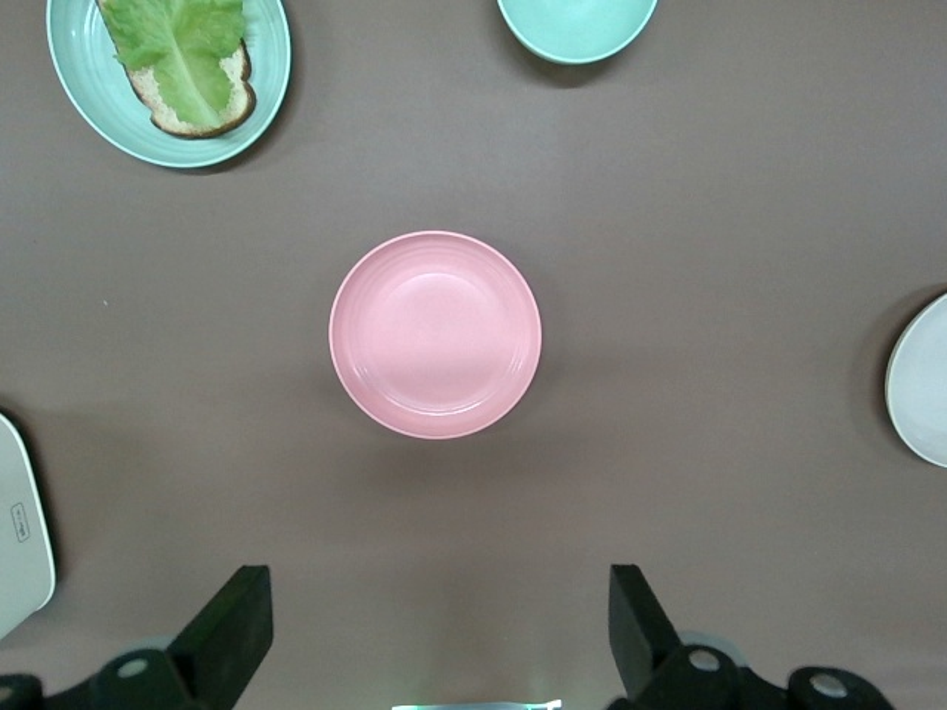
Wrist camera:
The true width of the pink plate at (435, 332) is 20 centimetres.
The distance between the lens and the pink plate at (435, 332) is 55 centimetres.
